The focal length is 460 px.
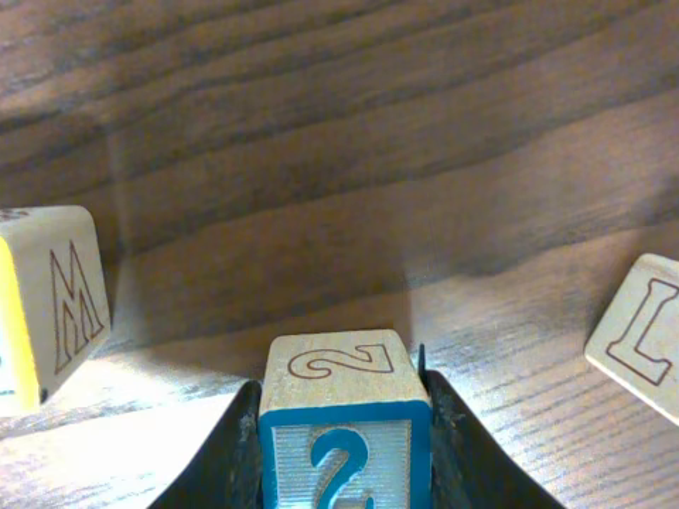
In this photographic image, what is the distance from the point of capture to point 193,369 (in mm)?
105

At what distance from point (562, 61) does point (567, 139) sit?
17 millimetres

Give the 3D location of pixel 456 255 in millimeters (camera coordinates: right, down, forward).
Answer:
(27, 0, 105)

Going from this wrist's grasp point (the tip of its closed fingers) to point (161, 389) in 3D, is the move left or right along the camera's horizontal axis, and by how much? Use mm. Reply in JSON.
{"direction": "left", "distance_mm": 39}

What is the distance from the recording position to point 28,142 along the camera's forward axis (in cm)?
9.0

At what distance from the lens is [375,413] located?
2.99 inches

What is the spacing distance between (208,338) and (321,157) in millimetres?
48

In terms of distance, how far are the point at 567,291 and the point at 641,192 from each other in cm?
2.8

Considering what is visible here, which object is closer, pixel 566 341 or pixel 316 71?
pixel 316 71

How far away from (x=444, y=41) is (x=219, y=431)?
0.09 m

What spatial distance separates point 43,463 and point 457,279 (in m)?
0.11

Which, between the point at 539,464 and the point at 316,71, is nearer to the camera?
the point at 316,71

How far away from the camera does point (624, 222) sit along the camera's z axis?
108mm

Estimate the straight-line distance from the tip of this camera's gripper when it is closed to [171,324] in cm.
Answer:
4.1

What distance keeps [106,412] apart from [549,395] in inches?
4.23

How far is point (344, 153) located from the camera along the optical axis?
0.10 metres

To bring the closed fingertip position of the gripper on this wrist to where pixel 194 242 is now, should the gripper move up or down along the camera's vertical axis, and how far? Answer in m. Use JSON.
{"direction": "up", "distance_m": 0.037}

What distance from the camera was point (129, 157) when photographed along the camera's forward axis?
0.09m

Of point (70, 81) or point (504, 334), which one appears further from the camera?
point (504, 334)

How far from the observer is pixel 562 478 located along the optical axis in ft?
0.40

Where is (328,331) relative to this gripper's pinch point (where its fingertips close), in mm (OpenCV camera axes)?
(-1, -17, 11)

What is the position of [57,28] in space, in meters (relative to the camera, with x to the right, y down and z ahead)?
(-0.054, -0.043, 0.086)

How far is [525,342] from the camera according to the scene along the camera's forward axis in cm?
11.2

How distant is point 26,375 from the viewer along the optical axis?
0.07 meters

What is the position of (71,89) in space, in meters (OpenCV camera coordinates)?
(-0.053, -0.033, 0.089)
